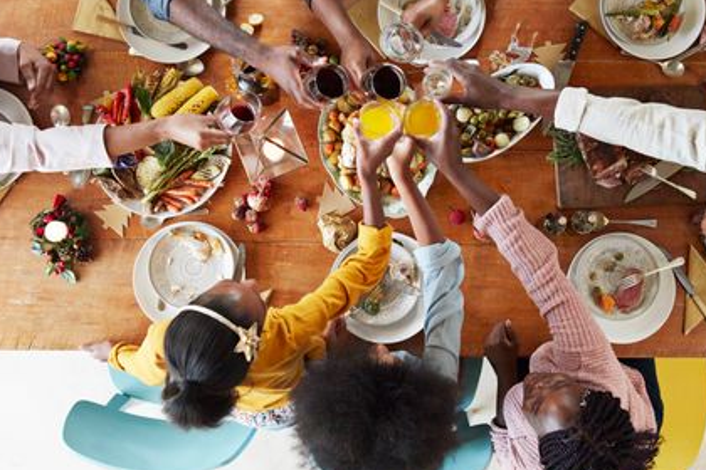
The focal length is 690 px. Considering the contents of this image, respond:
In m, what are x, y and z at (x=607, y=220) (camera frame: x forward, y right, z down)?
(1.94, 0.73, -0.04)

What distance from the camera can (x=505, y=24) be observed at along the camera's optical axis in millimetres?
2018

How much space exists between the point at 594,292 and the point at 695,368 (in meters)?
0.65

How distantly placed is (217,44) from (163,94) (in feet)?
0.76

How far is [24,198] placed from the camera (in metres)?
2.04

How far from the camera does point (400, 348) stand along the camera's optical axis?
1.96 m

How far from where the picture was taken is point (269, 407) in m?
1.92

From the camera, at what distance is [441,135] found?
5.78 feet

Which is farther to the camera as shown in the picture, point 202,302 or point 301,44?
point 301,44

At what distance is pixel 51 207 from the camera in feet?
6.66

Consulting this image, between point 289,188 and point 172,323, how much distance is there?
0.54 meters

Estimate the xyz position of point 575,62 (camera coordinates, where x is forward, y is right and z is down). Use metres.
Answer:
(1.98, 0.66, -0.51)

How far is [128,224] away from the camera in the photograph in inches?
79.5

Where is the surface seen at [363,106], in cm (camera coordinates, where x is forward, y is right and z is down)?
(190, 3, -36)

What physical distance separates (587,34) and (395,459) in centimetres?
133

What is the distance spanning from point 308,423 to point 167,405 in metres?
0.35

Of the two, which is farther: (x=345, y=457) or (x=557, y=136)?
(x=557, y=136)

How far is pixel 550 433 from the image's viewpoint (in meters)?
1.64

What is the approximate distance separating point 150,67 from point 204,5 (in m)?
0.27

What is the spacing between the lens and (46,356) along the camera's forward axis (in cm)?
318
